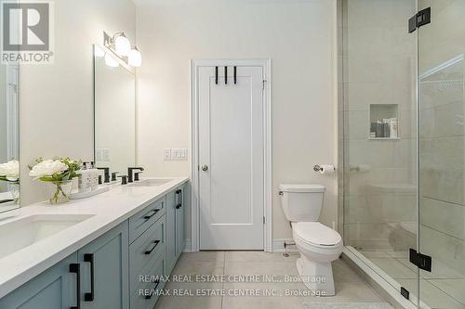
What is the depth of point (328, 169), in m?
2.39
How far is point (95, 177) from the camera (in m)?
1.55
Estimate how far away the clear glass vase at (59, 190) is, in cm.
132.4
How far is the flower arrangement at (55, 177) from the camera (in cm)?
129.8
